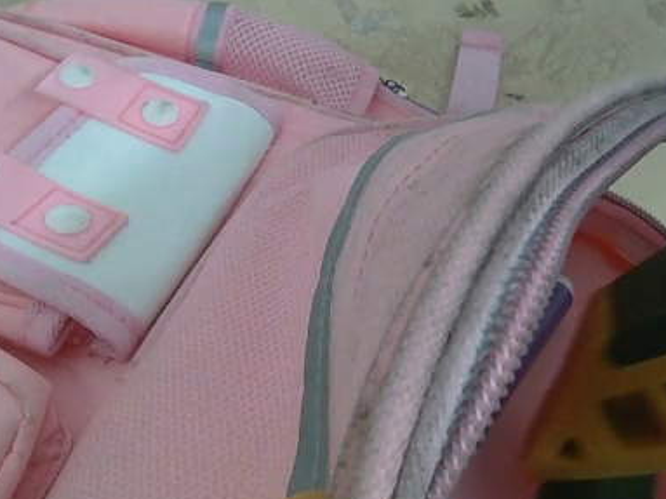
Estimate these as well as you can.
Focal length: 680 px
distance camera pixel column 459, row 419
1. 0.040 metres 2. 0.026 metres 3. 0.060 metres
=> 3.
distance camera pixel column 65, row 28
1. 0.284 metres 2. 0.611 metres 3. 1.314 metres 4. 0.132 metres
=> 1.
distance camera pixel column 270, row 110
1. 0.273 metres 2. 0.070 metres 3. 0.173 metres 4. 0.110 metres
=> 1.
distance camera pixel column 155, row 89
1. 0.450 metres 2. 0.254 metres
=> 2.
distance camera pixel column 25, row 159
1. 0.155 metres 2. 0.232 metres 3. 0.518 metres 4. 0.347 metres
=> 2.
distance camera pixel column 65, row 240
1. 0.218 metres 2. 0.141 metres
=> 1.
